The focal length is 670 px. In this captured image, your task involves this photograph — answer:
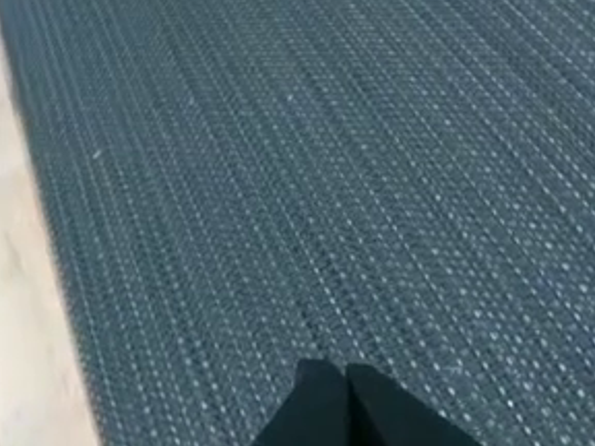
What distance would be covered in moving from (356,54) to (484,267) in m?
0.13

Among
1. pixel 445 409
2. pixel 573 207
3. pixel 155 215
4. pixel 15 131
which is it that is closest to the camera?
pixel 445 409

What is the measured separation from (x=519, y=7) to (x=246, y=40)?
0.445 feet

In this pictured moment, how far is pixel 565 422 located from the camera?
0.21m

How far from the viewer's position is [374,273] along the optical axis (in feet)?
0.85

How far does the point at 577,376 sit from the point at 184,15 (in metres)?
0.29

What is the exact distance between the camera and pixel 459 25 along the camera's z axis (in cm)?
31.9

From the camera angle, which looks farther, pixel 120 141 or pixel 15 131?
pixel 15 131

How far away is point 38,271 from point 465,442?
0.28m

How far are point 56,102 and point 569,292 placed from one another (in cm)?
29.0

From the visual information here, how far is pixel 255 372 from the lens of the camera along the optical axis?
0.25m

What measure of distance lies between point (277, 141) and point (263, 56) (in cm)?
5.9

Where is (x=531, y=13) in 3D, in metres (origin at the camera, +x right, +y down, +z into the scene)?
(0.105, -0.093, 0.309)

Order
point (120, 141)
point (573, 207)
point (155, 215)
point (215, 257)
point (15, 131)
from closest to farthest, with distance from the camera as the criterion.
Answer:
point (573, 207), point (215, 257), point (155, 215), point (120, 141), point (15, 131)

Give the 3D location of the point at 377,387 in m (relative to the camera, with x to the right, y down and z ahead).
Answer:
(0.011, 0.024, 0.095)

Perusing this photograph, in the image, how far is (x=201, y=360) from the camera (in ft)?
0.86

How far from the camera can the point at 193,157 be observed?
326mm

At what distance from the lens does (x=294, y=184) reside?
29.7 centimetres

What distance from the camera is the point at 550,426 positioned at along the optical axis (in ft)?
0.69

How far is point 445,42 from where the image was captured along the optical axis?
316 mm

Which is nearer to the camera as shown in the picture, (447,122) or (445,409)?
(445,409)

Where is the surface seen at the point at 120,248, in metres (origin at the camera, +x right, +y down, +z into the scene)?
(-0.081, 0.012, 0.308)

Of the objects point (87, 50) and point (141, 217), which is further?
point (87, 50)
